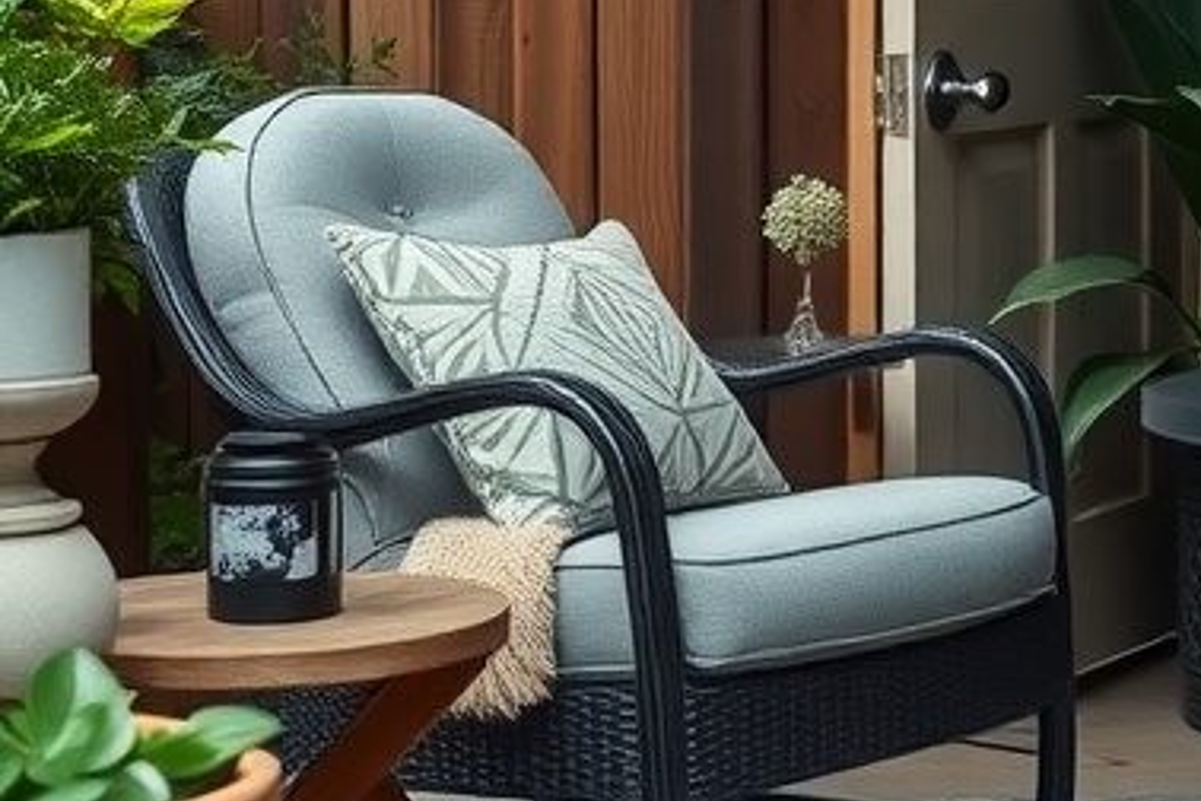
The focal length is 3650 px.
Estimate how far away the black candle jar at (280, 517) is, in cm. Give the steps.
Edge pixels: (269, 430), (269, 627)
Real span ≈ 15.3 cm
Span in the image = 627 - 430 = 197 px
Depth = focal length · real span / span in the image = 3650 · 15.3 / 197 = 283.5 cm
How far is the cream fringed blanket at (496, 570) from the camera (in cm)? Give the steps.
Edge pixels: (483, 518), (483, 721)
Real span ≈ 19.1 cm
Span in the image = 721 - 518 = 203 px
Depth = focal length · real span / span in the image = 3650 · 19.1 / 203 = 343.4 cm
